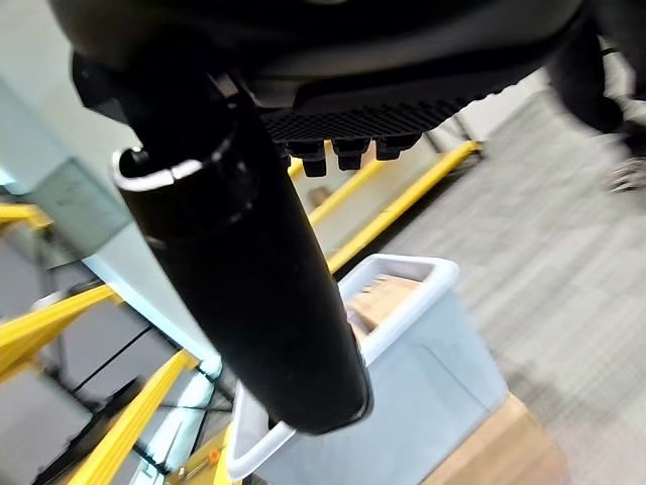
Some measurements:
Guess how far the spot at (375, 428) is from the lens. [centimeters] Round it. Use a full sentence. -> The distance between the lens and the spot at (375, 428) is 49 cm.
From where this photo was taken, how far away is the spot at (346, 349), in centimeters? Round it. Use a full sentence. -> In this image, the depth of the spot at (346, 349) is roughly 7 cm.
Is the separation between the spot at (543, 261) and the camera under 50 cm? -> no
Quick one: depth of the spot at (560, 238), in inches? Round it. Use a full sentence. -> In camera coordinates, the spot at (560, 238) has a depth of 44 in.
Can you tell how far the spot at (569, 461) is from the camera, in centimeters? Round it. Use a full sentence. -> The spot at (569, 461) lies at roughly 58 cm from the camera.
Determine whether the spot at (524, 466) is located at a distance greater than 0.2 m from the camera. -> yes
